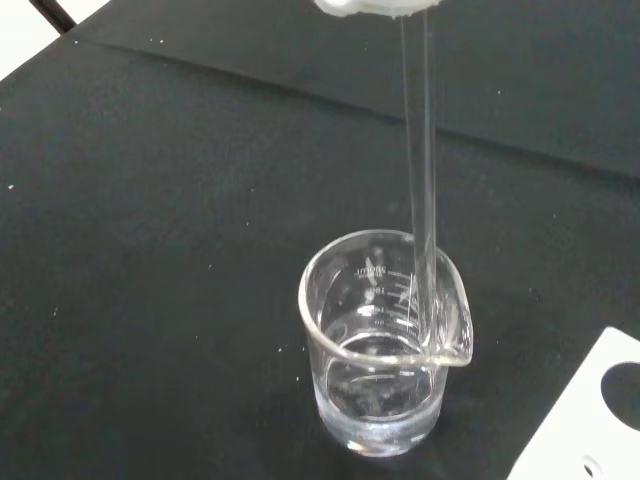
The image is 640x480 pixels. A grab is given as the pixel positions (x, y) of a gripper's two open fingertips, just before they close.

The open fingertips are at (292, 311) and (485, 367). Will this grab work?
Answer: Yes

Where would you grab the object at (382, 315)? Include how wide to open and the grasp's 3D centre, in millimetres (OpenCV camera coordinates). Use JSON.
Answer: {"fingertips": [[280, 337], [482, 322]], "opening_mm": 89, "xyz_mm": [26, 39, 269]}

